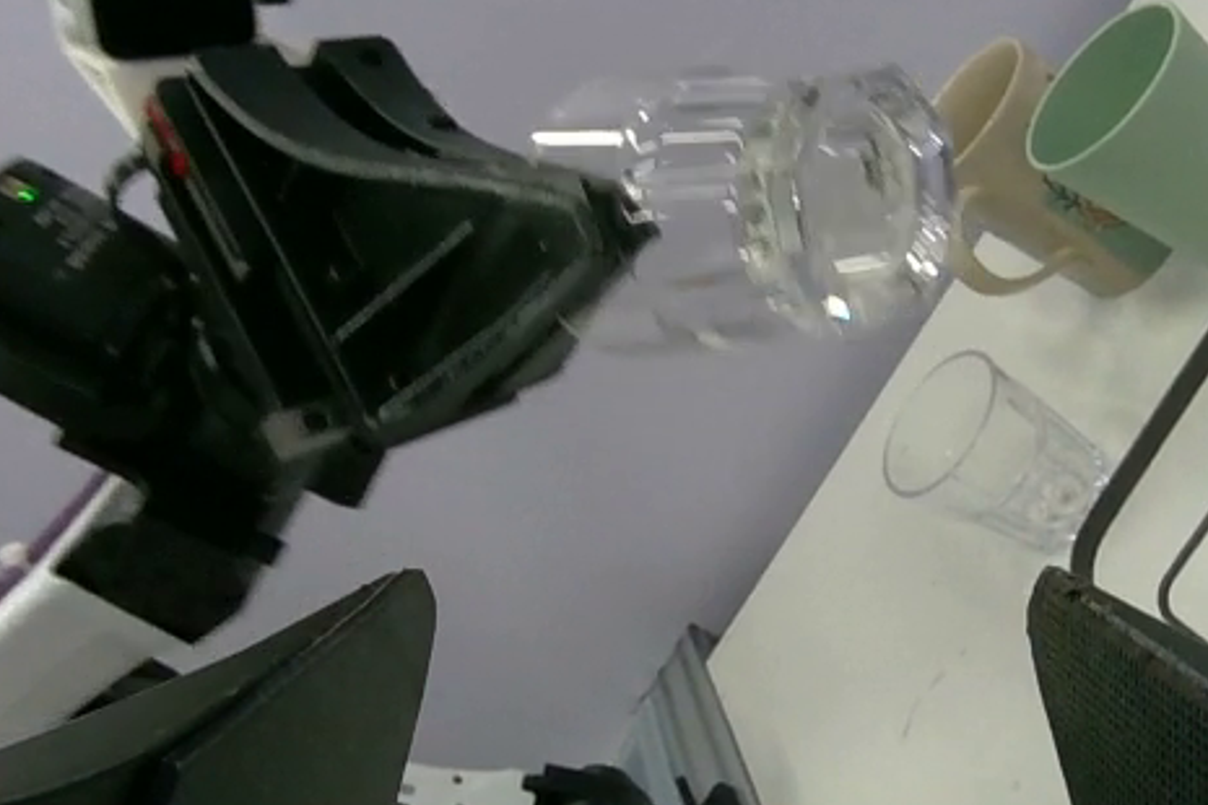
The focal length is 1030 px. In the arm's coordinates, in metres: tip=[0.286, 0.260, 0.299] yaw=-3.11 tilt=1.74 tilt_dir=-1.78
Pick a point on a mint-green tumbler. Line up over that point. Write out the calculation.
Mint-green tumbler: pixel (1183, 131)
Spot straight below the gripper: below the image
Gap right in the image ≈ 0.087 m
Gap up in the image ≈ 0.317 m
Image right, in the arm's axes = (cos(yaw), sin(yaw)) = (cos(-3.11), sin(-3.11)) = (-1.000, -0.032)
Image up, in the arm's axes = (-sin(yaw), cos(yaw)) = (0.032, -1.000)
Move = gap right · image right + gap up · image up = 0.087 · (-1.000, -0.032) + 0.317 · (0.032, -1.000) = (-0.077, -0.320) m
Goal = tip + move = (0.286, 0.260) + (-0.077, -0.320) = (0.209, -0.060) m
Length of the move = √((-0.077)² + (-0.320)²) = 0.329 m
Lined up to begin with (within 0.02 m)? 0.329 ≥ 0.02, so no
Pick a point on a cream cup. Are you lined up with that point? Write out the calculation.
Cream cup: pixel (998, 131)
Spot straight below the gripper: below the image
Gap right in the image ≈ 0.035 m
Gap up in the image ≈ 0.400 m
Image right, in the arm's axes = (cos(yaw), sin(yaw)) = (cos(-3.11), sin(-3.11)) = (-1.000, -0.032)
Image up, in the arm's axes = (-sin(yaw), cos(yaw)) = (0.032, -1.000)
Move = gap right · image right + gap up · image up = 0.035 · (-1.000, -0.032) + 0.400 · (0.032, -1.000) = (-0.022, -0.401) m
Goal = tip + move = (0.286, 0.260) + (-0.022, -0.401) = (0.264, -0.141) m
Length of the move = √((-0.022)² + (-0.401)²) = 0.402 m
Lined up (within 0.02 m)? 0.402 ≥ 0.02, so no
